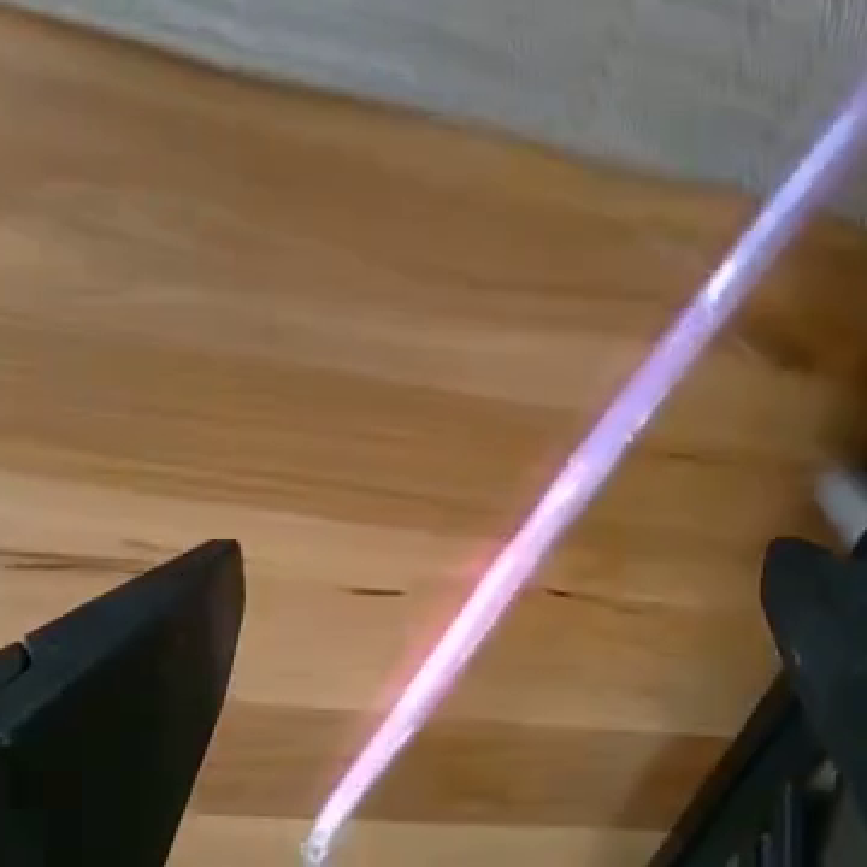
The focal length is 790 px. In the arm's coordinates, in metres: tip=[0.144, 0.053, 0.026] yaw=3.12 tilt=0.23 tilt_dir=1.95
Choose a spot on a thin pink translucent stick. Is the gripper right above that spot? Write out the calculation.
Thin pink translucent stick: at (622, 434)
Spot straight below the gripper: (479, 406)
Gap right in the image ≈ 0.028 m
Gap up in the image ≈ -0.008 m
Image right, in the arm's axes = (cos(yaw), sin(yaw)) = (cos(3.12), sin(3.12)) = (-1.000, 0.022)
Image up, in the arm's axes = (-sin(yaw), cos(yaw)) = (-0.022, -1.000)
Move = gap right * image right + gap up * image up = 0.028 * (-1.000, 0.022) + (-0.008) * (-0.022, -1.000) = (-0.028, 0.009) m
Goal = tip + move = (0.144, 0.053) + (-0.028, 0.009) = (0.116, 0.062) m
Distance to move = sqrt((-0.028)^2 + 0.009^2) = 0.029 m
Lined up (within 0.02 m)? 0.029 >= 0.02, so no
